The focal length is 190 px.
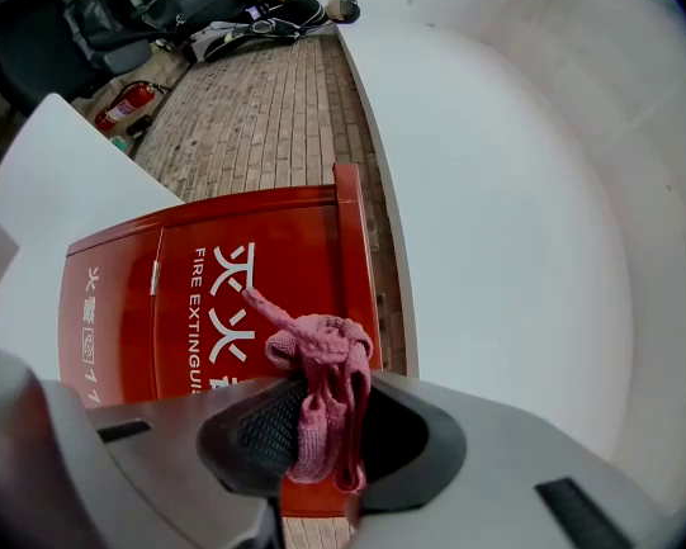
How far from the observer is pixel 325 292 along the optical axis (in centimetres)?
15.1

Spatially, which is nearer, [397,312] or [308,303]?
[308,303]

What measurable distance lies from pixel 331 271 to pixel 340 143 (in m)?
0.762

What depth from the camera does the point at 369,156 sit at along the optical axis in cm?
68.9

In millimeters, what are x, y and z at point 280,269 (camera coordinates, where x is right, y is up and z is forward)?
(-52, 4, 155)

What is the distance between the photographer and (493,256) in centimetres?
48.1

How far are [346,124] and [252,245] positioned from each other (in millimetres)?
859

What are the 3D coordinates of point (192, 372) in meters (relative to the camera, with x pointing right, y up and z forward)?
(-0.131, -0.086, 0.130)

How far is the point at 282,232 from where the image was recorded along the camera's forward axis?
0.537 ft

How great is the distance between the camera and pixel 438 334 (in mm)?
433

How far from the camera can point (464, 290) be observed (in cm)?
45.7

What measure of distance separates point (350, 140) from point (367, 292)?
0.803 m

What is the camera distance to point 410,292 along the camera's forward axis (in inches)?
18.19

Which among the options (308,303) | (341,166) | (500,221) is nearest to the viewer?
(308,303)

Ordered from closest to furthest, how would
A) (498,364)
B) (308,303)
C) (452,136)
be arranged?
(308,303)
(498,364)
(452,136)

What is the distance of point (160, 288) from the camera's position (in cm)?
14.7

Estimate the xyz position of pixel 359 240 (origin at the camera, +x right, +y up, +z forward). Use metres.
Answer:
(0.013, 0.028, 0.155)

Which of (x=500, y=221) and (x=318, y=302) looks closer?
(x=318, y=302)

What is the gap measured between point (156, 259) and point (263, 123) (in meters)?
0.910

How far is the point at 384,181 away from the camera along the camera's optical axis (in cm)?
57.1

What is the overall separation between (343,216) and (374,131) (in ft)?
2.125

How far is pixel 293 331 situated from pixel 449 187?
0.627 metres

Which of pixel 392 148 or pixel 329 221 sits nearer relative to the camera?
pixel 329 221
